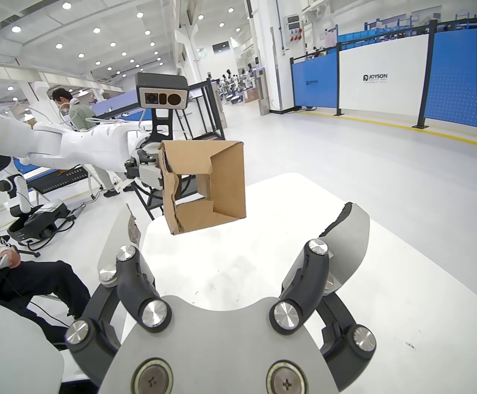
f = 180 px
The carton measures 0.08m across.
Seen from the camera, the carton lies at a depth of 0.18m.
